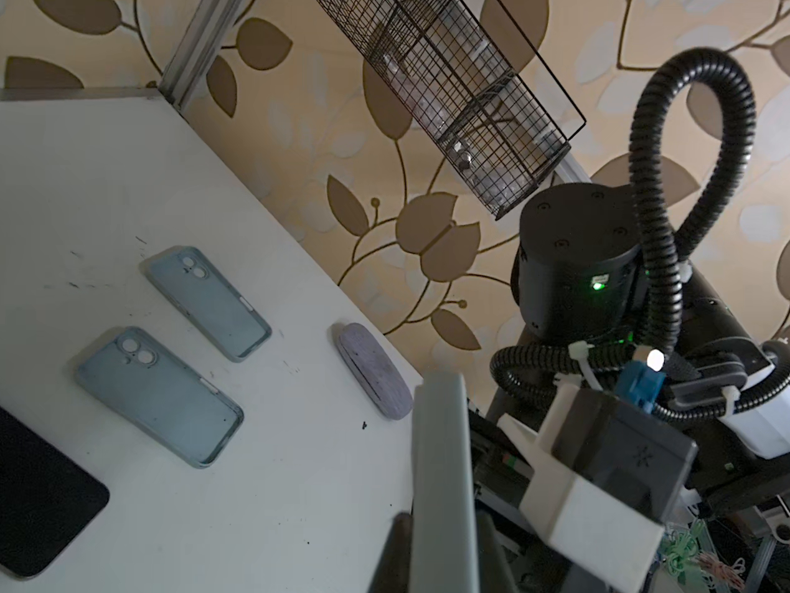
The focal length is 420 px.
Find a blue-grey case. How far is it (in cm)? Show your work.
Position in the image: (180, 272)
Edges: (188, 317), (227, 280)
Span in the image = sqrt((227 - 188)**2 + (317 - 280)**2) = 54 px
True span ~ 6.9 cm
Depth = focal length * true span / span in the image = 420 * 6.9 / 54 = 53.7 cm
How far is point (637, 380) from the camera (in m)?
0.138
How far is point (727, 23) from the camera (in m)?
0.526
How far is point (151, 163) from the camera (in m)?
0.579
